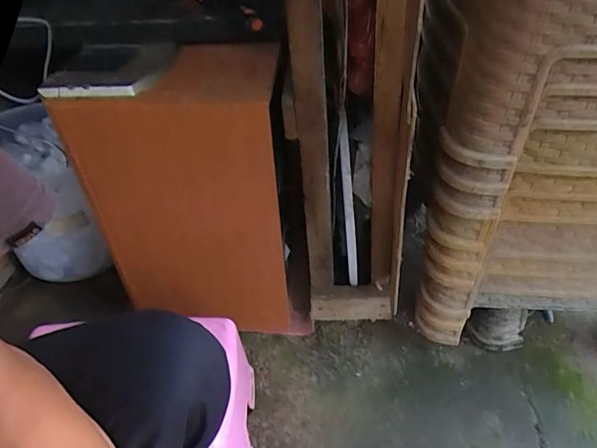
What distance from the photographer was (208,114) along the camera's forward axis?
0.509 metres

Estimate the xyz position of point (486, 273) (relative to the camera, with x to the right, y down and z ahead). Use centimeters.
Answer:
(25.1, 6.6, 62.8)

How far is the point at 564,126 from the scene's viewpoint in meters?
0.475

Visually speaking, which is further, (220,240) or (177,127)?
(220,240)

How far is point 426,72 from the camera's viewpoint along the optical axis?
0.652m

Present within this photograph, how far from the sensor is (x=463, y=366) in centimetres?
72.1

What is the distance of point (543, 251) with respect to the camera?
587 mm

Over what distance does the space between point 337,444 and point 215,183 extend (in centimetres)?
39.1

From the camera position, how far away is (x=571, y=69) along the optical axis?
43.5cm

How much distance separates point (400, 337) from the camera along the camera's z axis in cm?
76.9

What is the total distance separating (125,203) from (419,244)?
1.974ft

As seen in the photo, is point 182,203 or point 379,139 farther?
point 379,139

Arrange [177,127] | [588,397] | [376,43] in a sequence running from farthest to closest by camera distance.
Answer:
[588,397] → [376,43] → [177,127]

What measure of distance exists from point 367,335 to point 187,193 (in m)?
0.380

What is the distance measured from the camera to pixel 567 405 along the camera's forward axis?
0.672m

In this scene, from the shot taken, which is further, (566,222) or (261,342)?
(261,342)

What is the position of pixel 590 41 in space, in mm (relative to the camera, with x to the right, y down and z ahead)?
(262, -164, 422)

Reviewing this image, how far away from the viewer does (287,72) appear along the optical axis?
562mm

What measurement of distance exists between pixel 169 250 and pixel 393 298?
32.2 cm

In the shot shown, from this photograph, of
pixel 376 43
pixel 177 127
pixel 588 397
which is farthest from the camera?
pixel 588 397

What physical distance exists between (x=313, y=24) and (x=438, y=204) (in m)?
0.259

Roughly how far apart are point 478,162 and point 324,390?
0.407 metres

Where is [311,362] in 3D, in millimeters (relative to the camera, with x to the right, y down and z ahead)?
(20, 218, 742)
